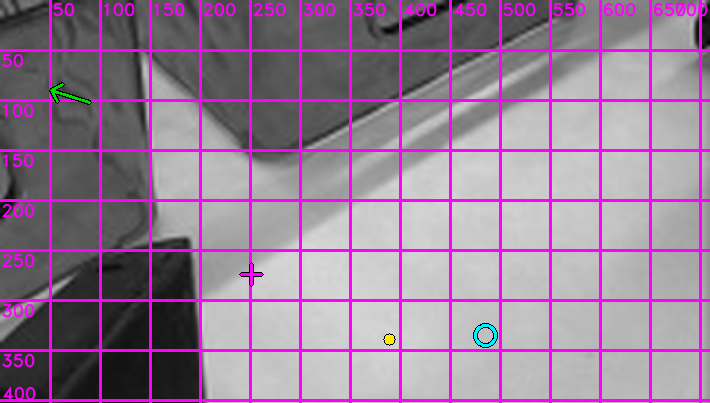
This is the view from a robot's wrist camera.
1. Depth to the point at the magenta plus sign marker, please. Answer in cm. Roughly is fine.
~22 centimeters
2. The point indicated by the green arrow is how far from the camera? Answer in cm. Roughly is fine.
~17 centimeters
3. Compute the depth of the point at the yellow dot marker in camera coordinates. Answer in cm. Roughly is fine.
~21 centimeters
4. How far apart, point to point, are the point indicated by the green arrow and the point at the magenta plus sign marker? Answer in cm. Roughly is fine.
~7 centimeters
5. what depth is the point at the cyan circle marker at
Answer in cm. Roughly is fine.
~21 centimeters
